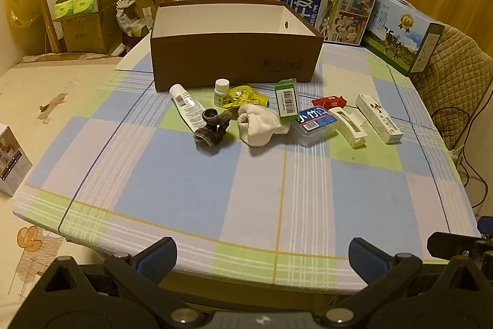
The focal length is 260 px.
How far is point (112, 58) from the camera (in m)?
1.044
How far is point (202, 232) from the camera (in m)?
0.313
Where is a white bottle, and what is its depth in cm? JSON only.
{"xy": [223, 85], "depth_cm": 44.3}
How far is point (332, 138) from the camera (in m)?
0.462
